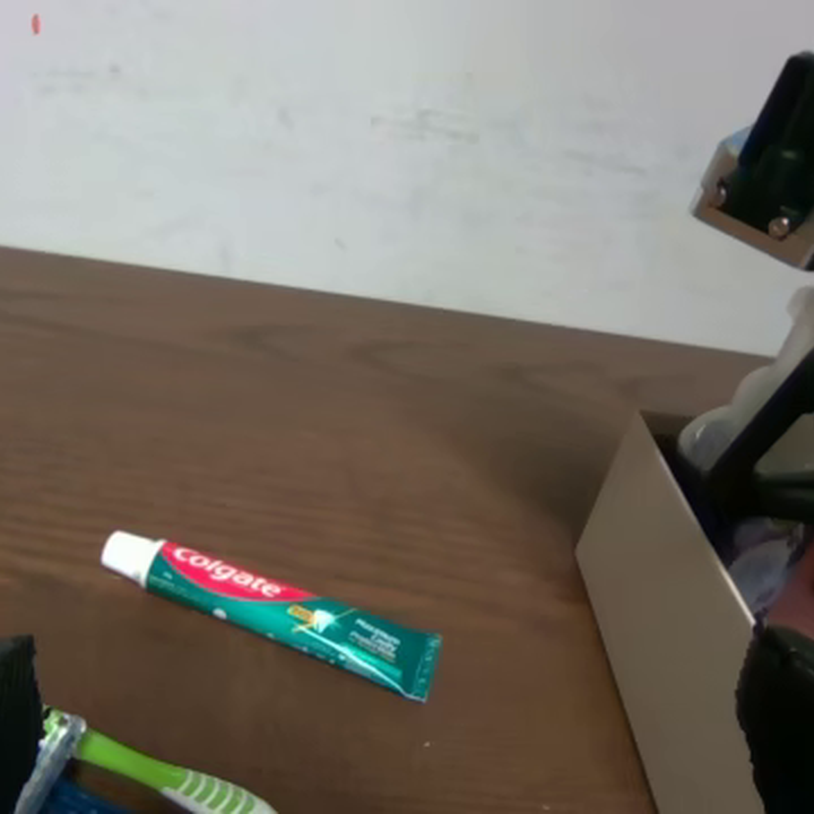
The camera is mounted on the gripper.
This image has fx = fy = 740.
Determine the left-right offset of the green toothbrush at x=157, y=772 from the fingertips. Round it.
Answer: left: 3 in
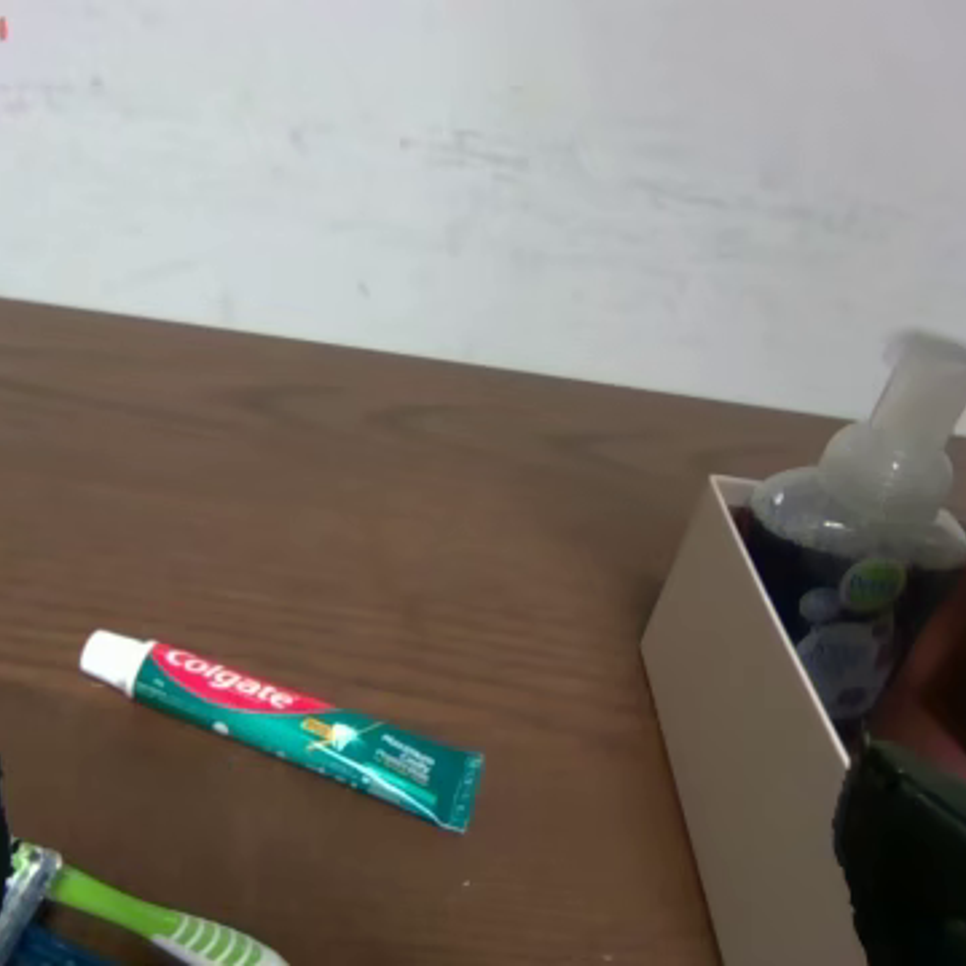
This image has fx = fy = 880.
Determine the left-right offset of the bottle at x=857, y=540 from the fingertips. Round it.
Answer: right: 6 in
